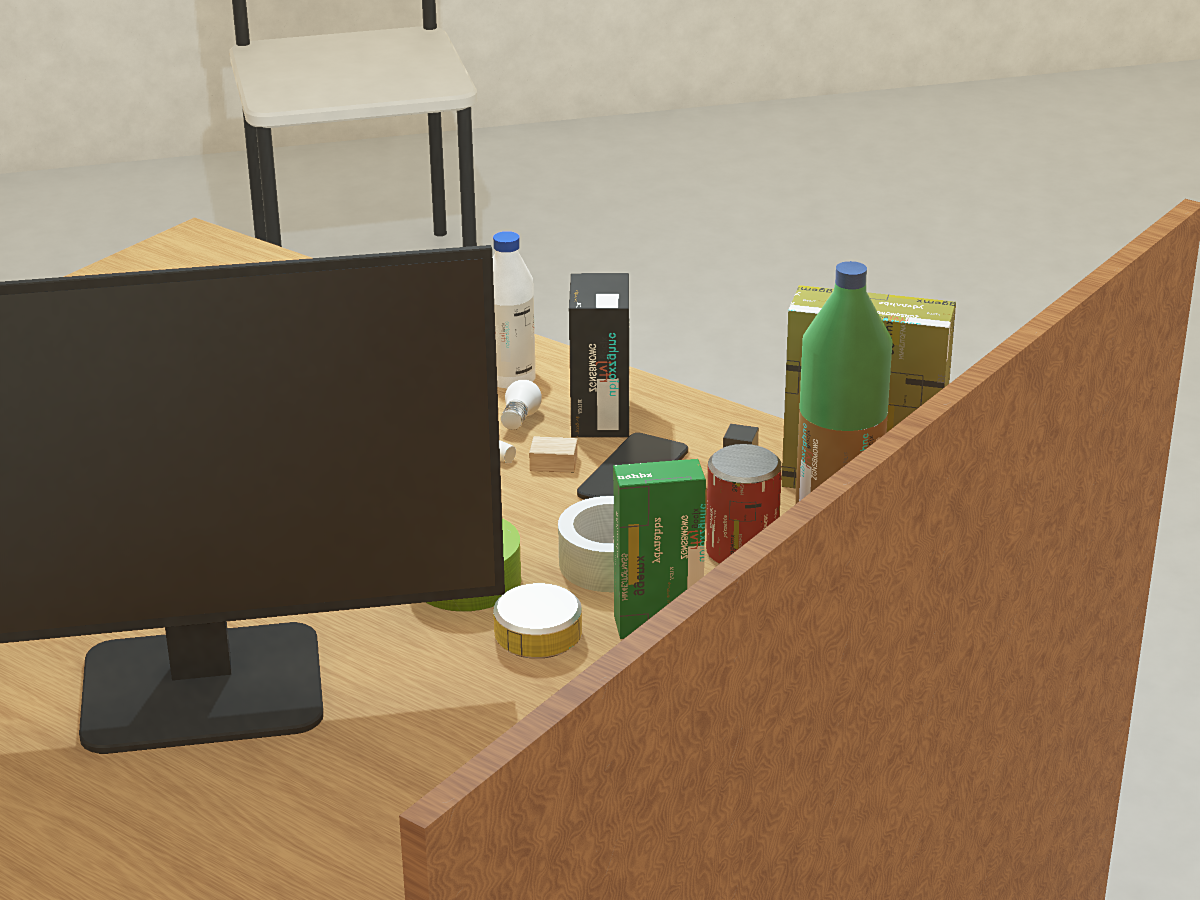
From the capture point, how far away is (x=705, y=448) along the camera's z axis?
2394 millimetres

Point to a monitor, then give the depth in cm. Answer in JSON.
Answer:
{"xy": [241, 474], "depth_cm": 190.0}

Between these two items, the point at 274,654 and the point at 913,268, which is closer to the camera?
the point at 274,654

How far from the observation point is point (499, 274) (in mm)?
2456

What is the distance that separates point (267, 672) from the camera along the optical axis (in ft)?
6.62

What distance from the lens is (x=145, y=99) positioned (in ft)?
16.15

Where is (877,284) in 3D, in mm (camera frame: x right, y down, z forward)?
(567, -338, 4387)

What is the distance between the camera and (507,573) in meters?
2.12

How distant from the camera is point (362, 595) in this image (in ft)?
6.51

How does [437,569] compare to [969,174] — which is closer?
[437,569]

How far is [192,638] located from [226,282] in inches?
14.56

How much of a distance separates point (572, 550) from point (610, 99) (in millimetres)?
3194

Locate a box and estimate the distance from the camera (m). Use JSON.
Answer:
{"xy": [599, 355], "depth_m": 2.364}

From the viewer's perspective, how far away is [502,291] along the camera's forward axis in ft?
8.06

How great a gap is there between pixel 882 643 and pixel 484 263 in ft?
1.53

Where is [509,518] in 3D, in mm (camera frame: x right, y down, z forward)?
(-96, 72, 2270)

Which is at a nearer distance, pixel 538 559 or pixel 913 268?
pixel 538 559

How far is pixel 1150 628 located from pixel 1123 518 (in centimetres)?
127.0

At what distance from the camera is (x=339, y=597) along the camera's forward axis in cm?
198.0
